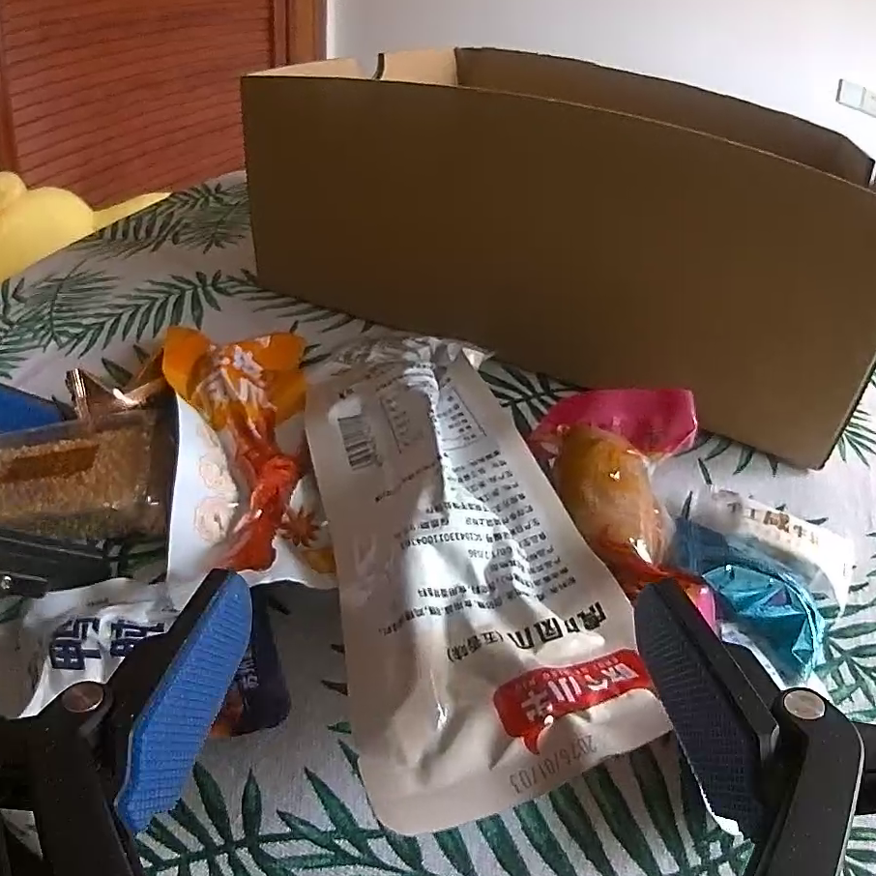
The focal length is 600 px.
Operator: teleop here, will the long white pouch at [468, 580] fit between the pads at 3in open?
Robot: yes
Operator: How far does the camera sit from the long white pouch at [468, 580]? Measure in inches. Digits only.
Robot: 5.6
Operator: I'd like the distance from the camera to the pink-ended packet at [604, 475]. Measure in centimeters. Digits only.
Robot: 17.0
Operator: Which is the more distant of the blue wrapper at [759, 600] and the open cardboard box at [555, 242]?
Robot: open cardboard box
